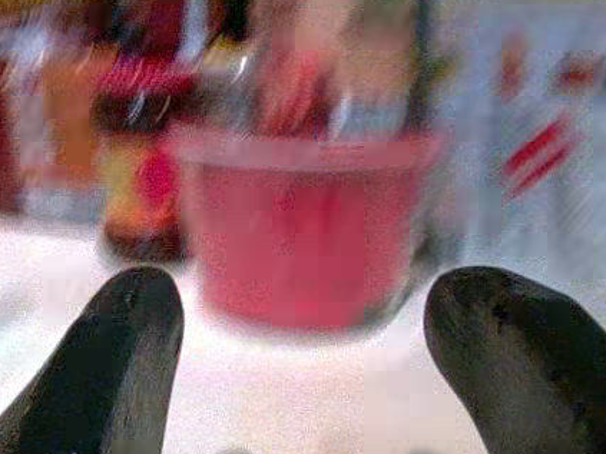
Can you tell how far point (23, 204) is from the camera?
37.0 cm

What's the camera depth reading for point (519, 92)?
25.9 cm

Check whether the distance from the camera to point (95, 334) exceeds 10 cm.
nope

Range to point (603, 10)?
21.9 cm

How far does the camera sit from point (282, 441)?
18.0 cm

